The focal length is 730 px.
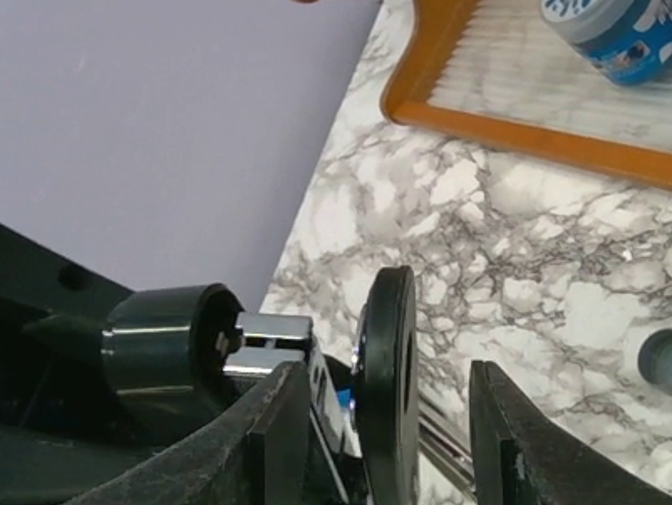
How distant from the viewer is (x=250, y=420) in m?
0.11

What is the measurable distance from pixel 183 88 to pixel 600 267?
52.8cm

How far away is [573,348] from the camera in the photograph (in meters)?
0.43

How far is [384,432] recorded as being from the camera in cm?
14.8

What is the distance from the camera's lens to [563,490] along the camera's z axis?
7.7 cm

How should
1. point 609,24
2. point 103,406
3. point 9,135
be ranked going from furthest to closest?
point 9,135
point 609,24
point 103,406

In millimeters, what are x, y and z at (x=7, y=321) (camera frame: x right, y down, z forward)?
(-91, 20, 213)

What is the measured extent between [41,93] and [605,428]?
614mm

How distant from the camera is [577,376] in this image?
1.363 feet

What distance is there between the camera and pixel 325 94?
0.89 metres

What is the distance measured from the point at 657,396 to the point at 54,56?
2.105 ft

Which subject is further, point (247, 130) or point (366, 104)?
point (247, 130)

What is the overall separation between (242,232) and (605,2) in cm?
52.5

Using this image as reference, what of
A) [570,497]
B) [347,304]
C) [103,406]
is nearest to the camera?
[570,497]

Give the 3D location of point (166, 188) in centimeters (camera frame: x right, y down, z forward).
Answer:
(-17.7, -6.7, 80.2)

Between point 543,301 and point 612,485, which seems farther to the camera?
point 543,301

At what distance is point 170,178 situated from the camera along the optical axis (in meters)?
0.80

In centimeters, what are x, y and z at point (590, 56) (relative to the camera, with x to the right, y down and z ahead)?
(15.7, -12.1, 43.8)

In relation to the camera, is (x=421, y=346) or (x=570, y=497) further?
(x=421, y=346)

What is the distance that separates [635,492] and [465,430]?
1.350 ft

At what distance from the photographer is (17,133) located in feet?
2.41

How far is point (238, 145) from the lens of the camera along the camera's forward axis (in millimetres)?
838

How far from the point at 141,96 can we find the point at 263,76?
0.462ft
